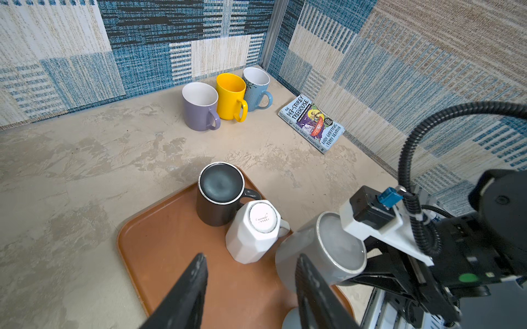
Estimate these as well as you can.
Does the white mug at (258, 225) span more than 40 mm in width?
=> Yes.
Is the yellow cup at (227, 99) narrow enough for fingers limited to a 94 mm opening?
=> Yes.
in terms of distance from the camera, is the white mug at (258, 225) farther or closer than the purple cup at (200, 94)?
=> Closer.
